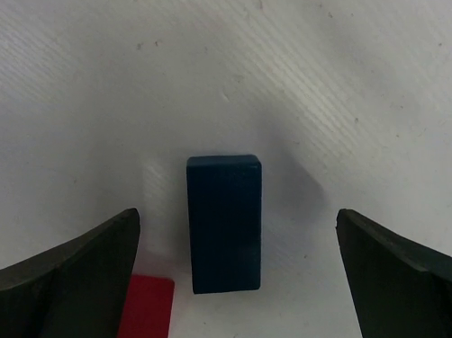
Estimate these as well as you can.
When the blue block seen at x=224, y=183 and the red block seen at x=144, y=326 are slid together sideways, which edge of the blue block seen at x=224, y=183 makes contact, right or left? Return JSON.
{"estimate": "left"}
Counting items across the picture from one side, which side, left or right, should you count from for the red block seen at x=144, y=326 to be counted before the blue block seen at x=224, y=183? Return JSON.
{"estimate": "left"}
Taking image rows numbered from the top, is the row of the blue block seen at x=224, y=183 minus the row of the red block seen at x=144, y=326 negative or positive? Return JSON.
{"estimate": "negative"}
